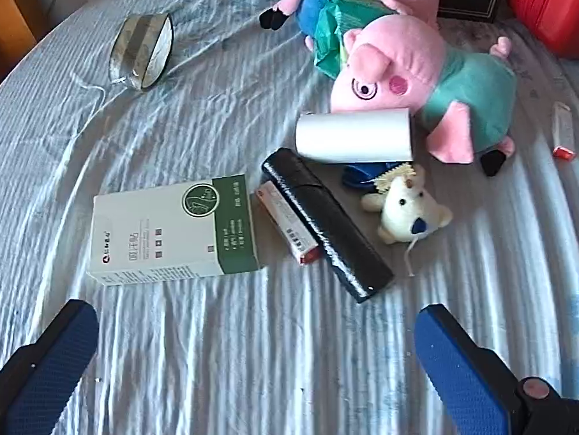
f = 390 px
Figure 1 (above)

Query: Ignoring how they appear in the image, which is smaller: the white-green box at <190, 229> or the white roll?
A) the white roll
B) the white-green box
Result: A)
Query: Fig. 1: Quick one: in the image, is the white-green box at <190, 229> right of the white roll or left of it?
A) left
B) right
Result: A)
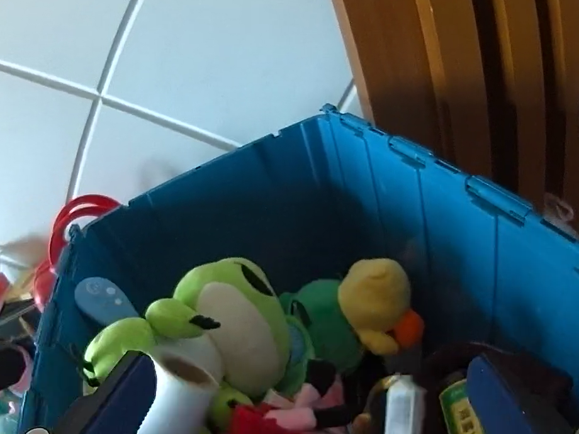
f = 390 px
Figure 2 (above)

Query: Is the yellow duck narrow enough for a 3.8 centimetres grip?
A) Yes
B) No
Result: B)
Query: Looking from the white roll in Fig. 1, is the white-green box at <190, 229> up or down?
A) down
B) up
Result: A)
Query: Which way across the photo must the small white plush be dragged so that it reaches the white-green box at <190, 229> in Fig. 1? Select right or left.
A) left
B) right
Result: A)
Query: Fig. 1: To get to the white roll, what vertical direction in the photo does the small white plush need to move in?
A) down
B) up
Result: B)
